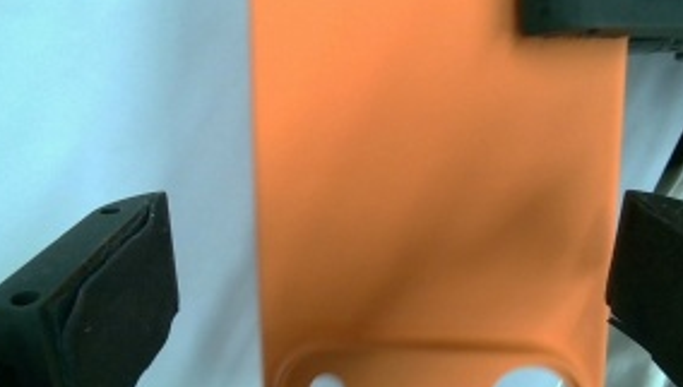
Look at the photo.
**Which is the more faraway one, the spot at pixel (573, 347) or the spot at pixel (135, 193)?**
spot at pixel (135, 193)

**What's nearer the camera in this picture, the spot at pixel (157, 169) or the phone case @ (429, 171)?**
phone case @ (429, 171)

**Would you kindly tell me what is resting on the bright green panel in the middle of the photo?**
The panel in the middle is orange, not green, and a black object overlaps its top right corner.

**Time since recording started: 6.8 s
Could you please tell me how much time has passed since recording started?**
6.8 s

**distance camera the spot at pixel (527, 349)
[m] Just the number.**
0.104

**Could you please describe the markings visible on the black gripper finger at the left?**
Small round holes

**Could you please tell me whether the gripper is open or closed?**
It is open.

